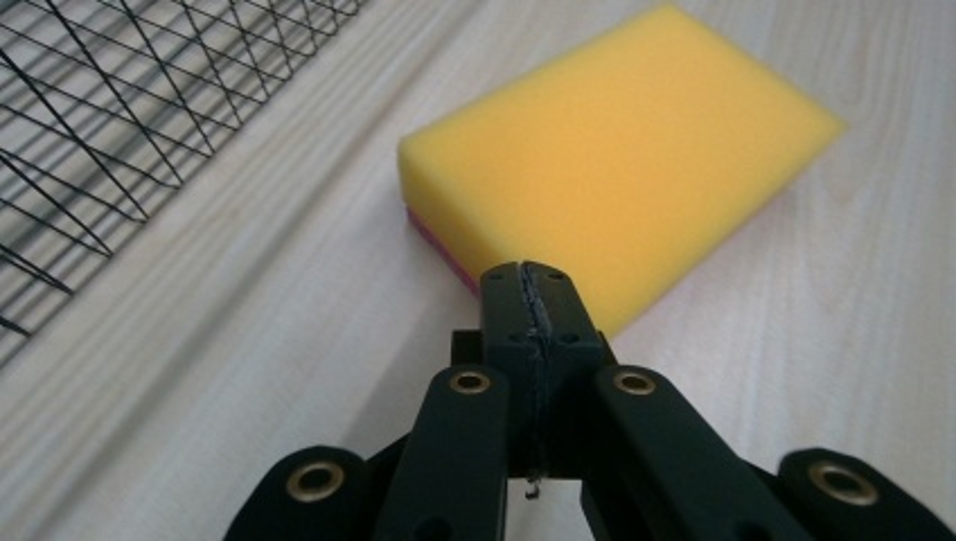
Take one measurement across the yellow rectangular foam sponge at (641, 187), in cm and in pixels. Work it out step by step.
Real size ~ 6.5 cm
Edges: (538, 71), (702, 256)
Size in the image = sqrt((702 - 538)**2 + (256 - 71)**2) = 247 px
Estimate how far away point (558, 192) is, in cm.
10.8
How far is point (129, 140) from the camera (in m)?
0.15
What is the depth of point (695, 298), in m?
0.14
